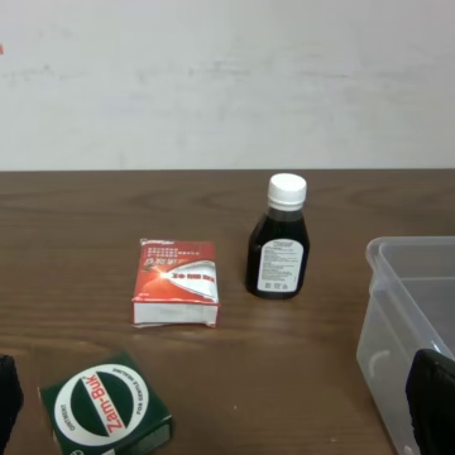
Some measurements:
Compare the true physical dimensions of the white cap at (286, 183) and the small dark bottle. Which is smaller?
white cap
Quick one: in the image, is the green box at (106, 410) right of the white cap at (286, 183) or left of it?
left
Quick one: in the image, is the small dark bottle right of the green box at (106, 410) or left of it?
right
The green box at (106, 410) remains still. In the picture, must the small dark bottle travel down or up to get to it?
down
